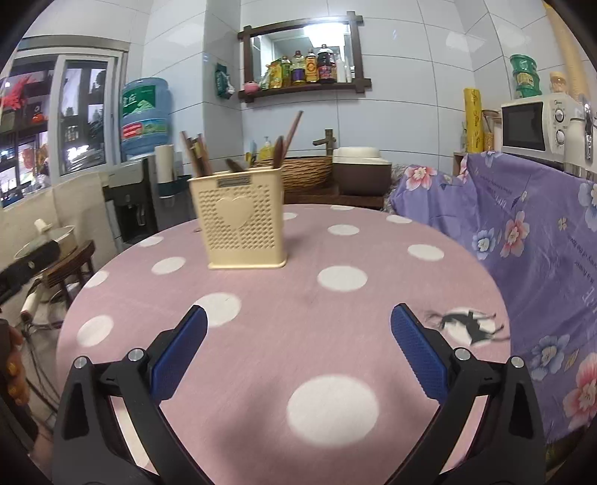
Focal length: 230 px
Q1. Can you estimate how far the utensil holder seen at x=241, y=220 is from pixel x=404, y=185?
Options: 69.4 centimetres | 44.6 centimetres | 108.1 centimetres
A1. 69.4 centimetres

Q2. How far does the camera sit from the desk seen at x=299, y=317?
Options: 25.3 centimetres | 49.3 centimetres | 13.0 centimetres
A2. 25.3 centimetres

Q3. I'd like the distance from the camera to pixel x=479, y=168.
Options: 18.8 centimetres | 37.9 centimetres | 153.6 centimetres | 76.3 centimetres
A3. 76.3 centimetres

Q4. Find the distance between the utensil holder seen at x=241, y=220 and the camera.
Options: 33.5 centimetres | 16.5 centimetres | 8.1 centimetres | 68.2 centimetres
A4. 33.5 centimetres

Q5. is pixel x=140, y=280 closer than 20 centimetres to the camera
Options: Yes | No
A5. No

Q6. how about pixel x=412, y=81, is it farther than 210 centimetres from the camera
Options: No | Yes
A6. No

